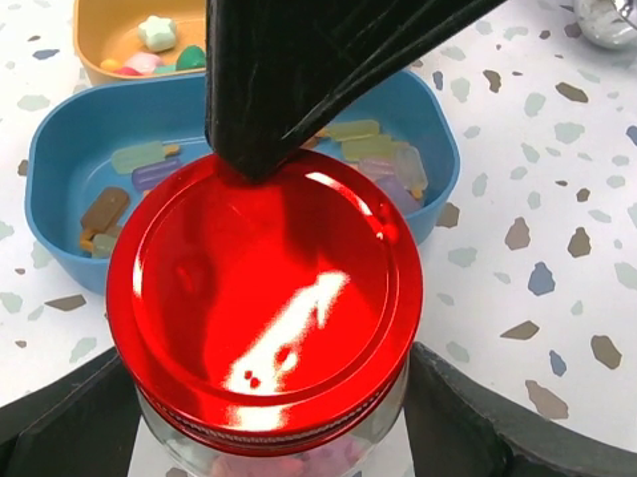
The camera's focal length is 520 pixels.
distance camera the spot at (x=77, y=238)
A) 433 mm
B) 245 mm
B

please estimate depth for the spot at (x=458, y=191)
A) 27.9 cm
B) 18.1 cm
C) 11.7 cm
A

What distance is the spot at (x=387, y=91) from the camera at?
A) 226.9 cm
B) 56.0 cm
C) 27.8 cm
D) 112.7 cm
C

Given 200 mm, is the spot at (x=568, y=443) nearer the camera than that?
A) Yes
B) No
A

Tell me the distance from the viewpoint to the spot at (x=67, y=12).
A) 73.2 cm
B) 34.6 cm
B

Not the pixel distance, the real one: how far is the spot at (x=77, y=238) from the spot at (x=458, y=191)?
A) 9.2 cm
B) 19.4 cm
B

